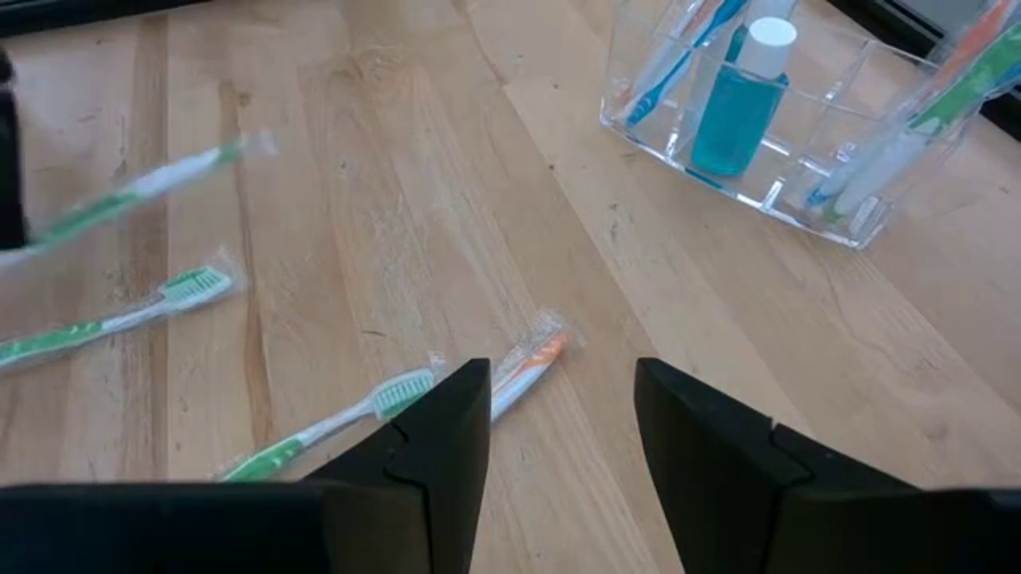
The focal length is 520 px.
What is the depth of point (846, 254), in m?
0.292
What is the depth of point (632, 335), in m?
0.265
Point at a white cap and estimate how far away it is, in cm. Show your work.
Location: (771, 39)
Endpoints: (746, 38), (788, 54)
Span in pixels = sqrt((788 - 746)^2 + (54 - 38)^2) = 45 px
Real span ≈ 2.2 cm
Depth = focal length * real span / span in pixels = 520 * 2.2 / 45 = 25.4 cm
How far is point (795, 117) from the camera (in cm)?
35.9
